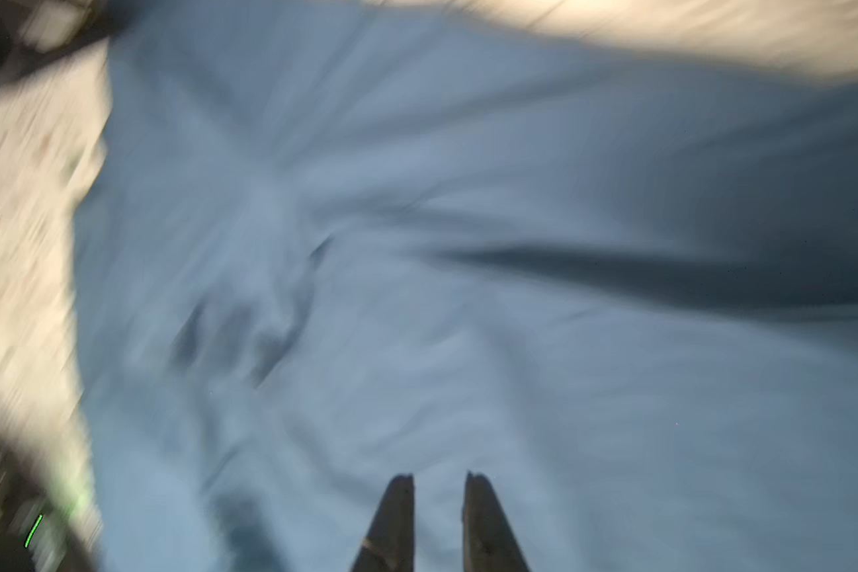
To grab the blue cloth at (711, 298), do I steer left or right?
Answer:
right
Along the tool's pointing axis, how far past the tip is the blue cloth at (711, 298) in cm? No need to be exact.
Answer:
8 centimeters
